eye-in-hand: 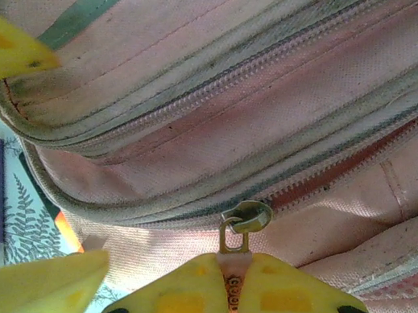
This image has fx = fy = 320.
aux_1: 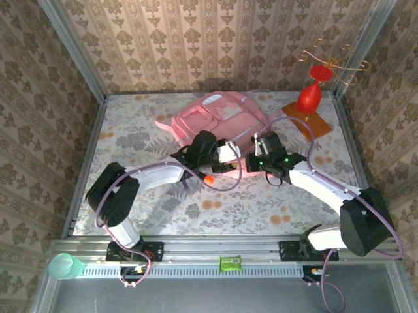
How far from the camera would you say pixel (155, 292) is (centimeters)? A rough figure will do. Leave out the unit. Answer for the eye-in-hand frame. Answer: 7
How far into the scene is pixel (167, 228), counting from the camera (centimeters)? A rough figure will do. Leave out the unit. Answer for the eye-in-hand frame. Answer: 11
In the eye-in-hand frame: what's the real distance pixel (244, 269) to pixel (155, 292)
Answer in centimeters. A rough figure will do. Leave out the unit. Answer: 2
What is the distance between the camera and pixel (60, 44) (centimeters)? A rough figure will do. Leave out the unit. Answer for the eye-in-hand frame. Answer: 12
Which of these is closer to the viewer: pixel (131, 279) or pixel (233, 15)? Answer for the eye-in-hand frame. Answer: pixel (233, 15)
